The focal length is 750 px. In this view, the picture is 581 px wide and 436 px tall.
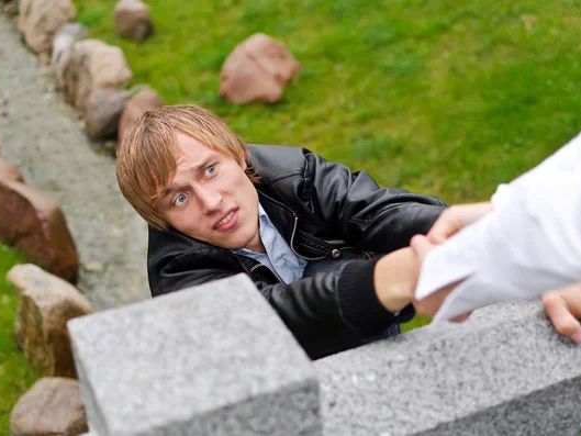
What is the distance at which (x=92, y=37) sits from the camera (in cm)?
775

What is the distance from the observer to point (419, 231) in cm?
213

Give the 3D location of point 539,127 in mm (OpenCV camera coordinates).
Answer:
(1513, -547, 4545)

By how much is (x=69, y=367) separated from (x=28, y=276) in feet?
2.07

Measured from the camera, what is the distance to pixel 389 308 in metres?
1.58

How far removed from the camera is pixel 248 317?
1.34 meters

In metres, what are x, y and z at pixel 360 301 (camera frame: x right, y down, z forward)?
(0.15, 0.18, 1.63)

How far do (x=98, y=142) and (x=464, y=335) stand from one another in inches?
211

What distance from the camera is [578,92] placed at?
15.2ft

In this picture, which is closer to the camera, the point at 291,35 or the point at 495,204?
the point at 495,204

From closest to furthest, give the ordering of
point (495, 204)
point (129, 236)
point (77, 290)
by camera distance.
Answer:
point (495, 204)
point (77, 290)
point (129, 236)

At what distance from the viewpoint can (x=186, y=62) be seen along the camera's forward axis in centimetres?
676

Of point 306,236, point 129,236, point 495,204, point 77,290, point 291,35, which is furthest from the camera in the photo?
point 291,35

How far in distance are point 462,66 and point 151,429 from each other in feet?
15.2

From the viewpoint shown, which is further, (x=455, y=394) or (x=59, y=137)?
(x=59, y=137)

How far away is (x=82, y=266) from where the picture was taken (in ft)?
16.7

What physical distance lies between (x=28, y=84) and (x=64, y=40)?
0.61 metres

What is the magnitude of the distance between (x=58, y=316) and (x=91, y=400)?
97.5 inches

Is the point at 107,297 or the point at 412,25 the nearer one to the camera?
the point at 107,297

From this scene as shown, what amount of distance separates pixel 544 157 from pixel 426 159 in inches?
28.9

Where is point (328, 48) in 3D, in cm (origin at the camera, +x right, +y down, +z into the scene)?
(31, -138, 610)

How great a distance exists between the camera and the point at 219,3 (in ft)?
24.2

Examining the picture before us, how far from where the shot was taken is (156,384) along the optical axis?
1217mm
